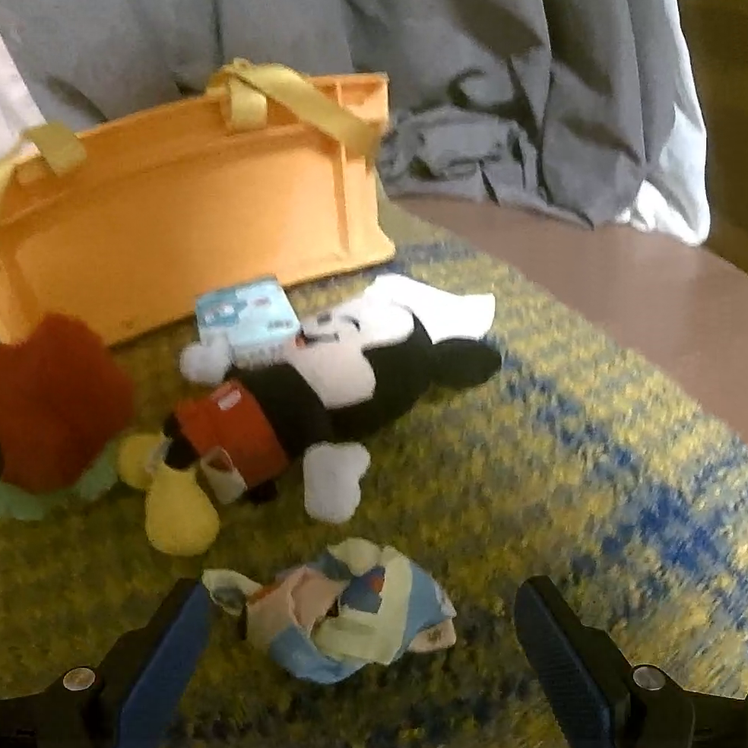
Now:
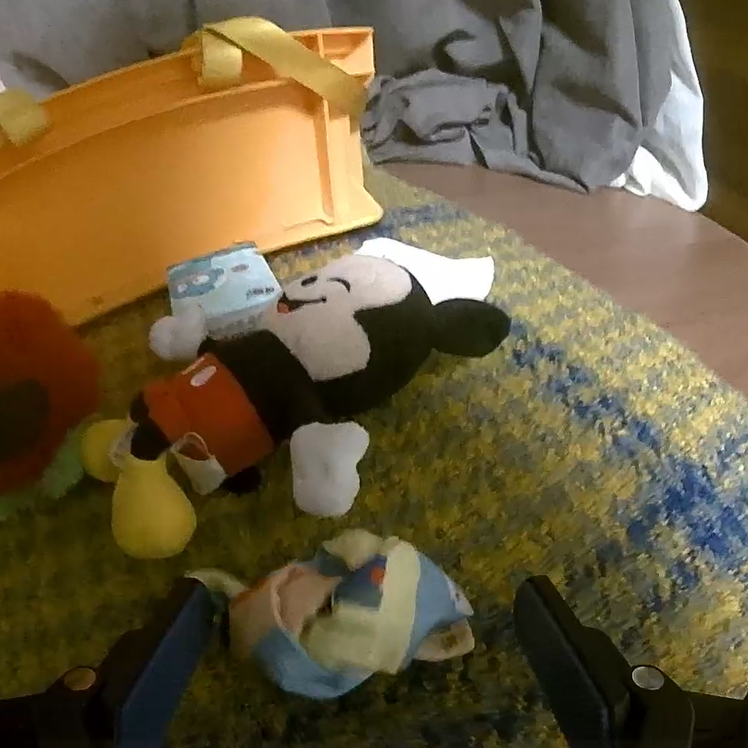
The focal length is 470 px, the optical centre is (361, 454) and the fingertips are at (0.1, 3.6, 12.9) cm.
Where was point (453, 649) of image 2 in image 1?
[437, 642]
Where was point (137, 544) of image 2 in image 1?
[167, 543]
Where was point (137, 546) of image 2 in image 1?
[168, 544]
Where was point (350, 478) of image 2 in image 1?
[353, 491]
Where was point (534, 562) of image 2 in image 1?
[514, 571]
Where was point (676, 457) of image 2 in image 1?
[653, 481]
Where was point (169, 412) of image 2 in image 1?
[199, 429]
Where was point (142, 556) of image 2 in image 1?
[172, 553]
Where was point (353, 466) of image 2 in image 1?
[356, 481]
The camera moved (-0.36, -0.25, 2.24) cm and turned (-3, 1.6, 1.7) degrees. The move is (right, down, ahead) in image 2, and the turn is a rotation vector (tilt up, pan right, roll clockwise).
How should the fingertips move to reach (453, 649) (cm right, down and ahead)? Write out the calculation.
Same point in image 1: (437, 642)
Lens distortion: noticeable, but triangulation still works here
Without the rotation = (437, 642) rotated by (3, -1.6, -1.7) degrees = (427, 611)
Parallax in y = 611 − 649 = -38 px
Pixels from centre = 611 − 454 = 157 px
Depth = (focal length × move down − pixels from centre × move ahead) ÷ parallax = (470 × (-0.25) − 157 × 2.24) ÷ (-38) = (-117.5 − 351.68) ÷ (-38) = -469.18 ÷ (-38) = 12.3 cm
Right of the camera ≈ 2.6 cm
Down from the camera ≈ 5.6 cm
From the fingertips = (right, down, depth) − fingertips = (2.6, 5.6, 12.3) − (0.1, 3.6, 12.9) = (2.5, 2.0, -0.6) cm
Is that point where the fingertips would close? maybe
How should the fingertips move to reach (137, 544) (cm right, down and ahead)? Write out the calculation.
Same point in image 1: (167, 543)
Lens distortion: too large to triangulate
Depth ≈ 12.4 cm
Right of the camera ≈ -6.6 cm
Down from the camera ≈ 2.6 cm
From the fingertips = (right, down, depth) − fingertips = (-6.6, 2.6, 12.4) − (0.1, 3.6, 12.9) = (-6.7, -1.0, -0.5) cm
Is that point where the fingertips would close? no
